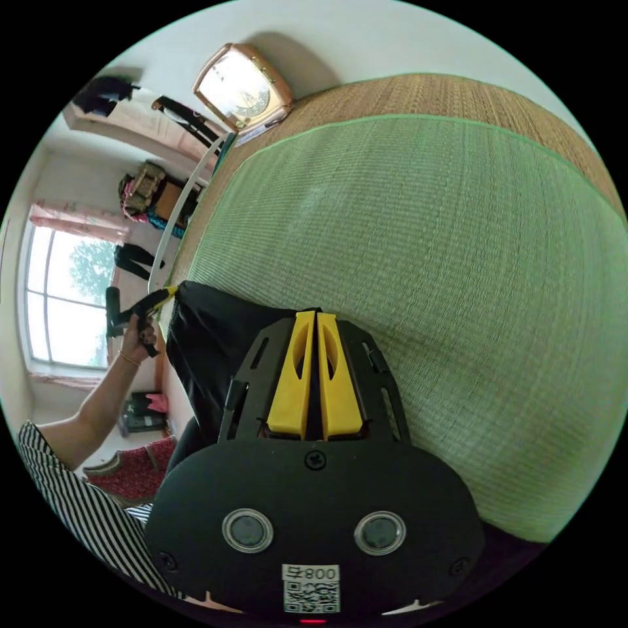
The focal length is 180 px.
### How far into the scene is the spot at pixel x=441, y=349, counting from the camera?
From the viewpoint of this photo, the spot at pixel x=441, y=349 is 5.6 in away.

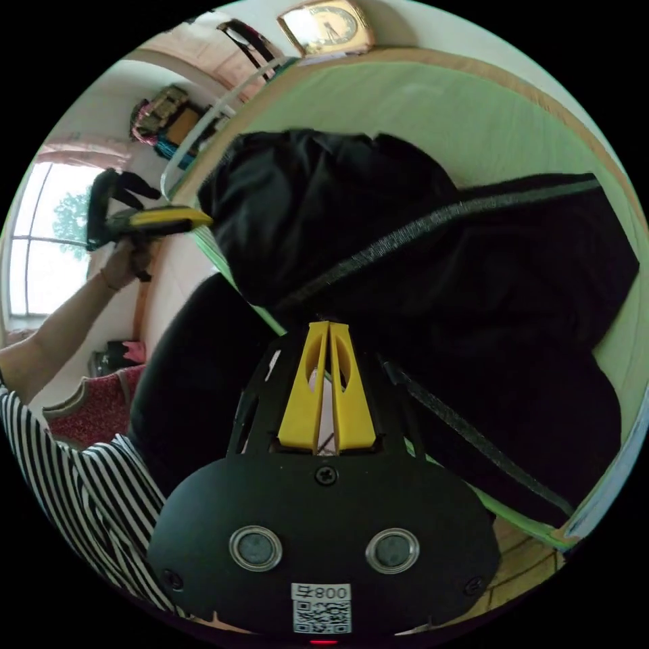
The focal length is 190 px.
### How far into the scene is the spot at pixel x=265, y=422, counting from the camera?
From the viewpoint of this photo, the spot at pixel x=265, y=422 is 2.5 in away.

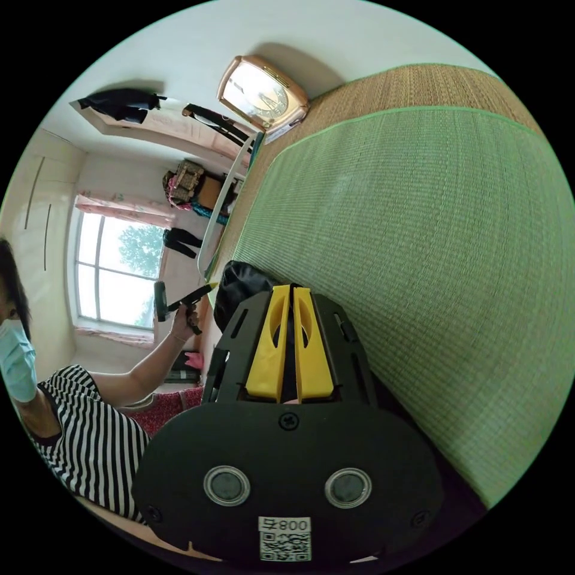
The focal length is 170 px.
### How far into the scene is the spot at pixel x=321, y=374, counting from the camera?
From the viewpoint of this photo, the spot at pixel x=321, y=374 is 2.6 in away.

